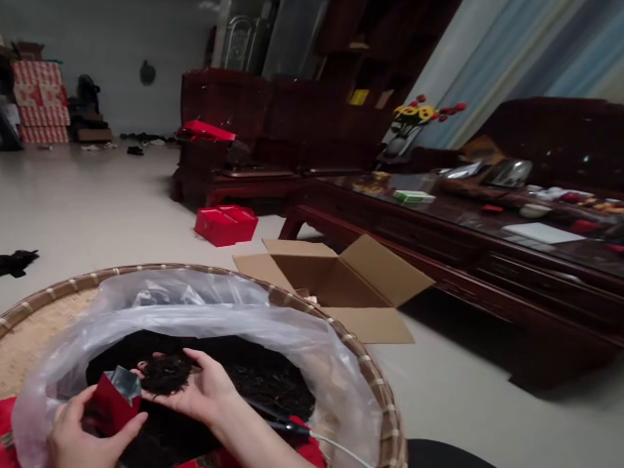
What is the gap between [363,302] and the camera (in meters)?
1.269

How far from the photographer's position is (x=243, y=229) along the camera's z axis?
6.117 ft

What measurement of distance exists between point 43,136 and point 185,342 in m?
5.123

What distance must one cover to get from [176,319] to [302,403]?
0.288m

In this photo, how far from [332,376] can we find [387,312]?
602 millimetres

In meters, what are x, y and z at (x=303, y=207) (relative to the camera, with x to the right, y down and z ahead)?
(-0.056, -0.190, 1.893)

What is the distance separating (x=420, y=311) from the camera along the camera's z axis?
164.8 cm

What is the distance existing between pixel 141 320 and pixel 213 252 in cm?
138.5

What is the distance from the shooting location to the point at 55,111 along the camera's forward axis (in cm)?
366.8

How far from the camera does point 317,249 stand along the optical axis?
1.500 meters

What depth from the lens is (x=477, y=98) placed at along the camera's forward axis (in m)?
3.290

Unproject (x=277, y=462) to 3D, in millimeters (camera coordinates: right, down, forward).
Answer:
(-22, 298, 277)

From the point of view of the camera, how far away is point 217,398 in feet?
1.027

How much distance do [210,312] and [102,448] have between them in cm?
25.4

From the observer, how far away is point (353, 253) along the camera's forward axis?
136.4cm

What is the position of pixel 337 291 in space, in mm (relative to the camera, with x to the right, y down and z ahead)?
(105, 315, 1419)

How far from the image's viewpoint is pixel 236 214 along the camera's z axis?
6.192 ft

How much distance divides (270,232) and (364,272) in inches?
33.66
